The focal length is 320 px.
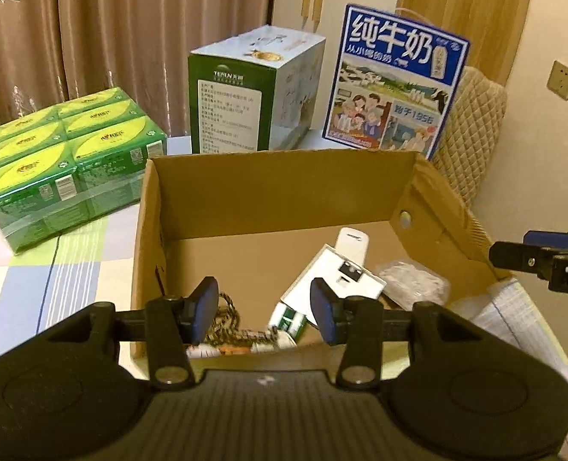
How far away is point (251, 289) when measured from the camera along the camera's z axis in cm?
36.3

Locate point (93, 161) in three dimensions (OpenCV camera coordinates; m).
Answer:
(-0.238, -0.083, 0.341)

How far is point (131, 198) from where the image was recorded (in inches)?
16.31

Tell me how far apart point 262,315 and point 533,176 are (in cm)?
88.8

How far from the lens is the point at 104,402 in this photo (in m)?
0.048

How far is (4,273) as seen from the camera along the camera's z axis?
0.982 ft

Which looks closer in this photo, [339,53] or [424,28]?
[424,28]

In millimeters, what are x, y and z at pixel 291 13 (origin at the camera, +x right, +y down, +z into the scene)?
(37, -754, 928)

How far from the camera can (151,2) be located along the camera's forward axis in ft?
3.051

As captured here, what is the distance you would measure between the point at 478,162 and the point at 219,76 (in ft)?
2.570

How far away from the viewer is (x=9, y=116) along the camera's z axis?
98.6 cm

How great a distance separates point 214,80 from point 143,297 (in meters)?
0.290

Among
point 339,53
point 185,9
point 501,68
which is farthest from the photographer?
point 185,9

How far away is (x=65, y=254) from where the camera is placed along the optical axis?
34.7 cm

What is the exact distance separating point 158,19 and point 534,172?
4.691ft

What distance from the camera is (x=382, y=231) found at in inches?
18.06

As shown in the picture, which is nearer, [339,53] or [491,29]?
[339,53]
